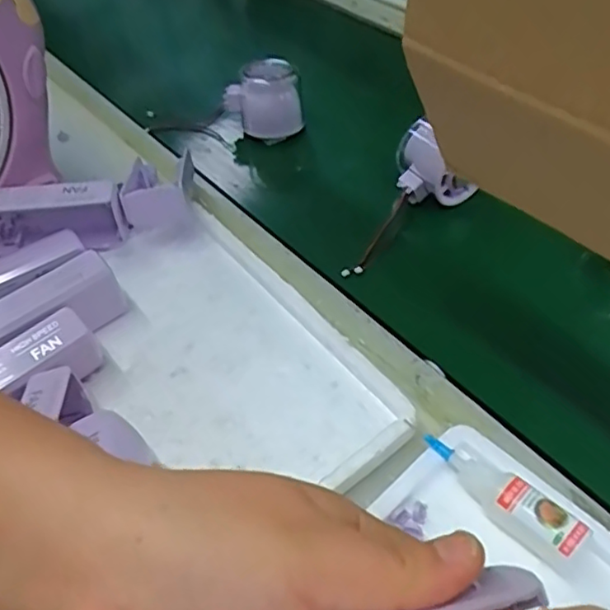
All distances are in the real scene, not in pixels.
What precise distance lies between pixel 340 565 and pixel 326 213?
1.58 m

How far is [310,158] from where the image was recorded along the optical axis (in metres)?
1.53

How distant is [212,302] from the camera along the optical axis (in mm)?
421

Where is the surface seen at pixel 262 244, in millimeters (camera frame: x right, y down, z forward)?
(-33, -47, 478)

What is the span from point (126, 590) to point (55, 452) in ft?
0.16

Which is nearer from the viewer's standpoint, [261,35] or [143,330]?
[143,330]

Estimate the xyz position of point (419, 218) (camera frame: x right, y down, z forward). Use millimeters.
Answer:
(94, -71, 506)

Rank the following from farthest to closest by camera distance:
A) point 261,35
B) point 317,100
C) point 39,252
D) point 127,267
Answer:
1. point 317,100
2. point 261,35
3. point 127,267
4. point 39,252

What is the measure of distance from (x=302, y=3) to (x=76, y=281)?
0.91 metres

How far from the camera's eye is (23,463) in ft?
0.63

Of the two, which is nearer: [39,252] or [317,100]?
[39,252]

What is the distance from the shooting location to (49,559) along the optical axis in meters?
0.18

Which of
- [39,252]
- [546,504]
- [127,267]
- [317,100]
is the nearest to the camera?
[546,504]

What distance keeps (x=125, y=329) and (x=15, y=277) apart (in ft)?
0.25

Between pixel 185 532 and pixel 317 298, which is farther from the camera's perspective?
pixel 317 298

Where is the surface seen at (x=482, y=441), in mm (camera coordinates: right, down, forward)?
(95, 73, 333)

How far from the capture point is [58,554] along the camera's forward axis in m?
0.18

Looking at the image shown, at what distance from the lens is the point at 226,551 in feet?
0.54

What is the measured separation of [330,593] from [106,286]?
11.08 inches

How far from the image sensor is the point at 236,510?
0.564 ft

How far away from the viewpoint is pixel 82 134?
1.908ft

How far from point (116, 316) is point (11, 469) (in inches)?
9.17

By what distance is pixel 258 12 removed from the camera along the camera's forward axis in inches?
43.00
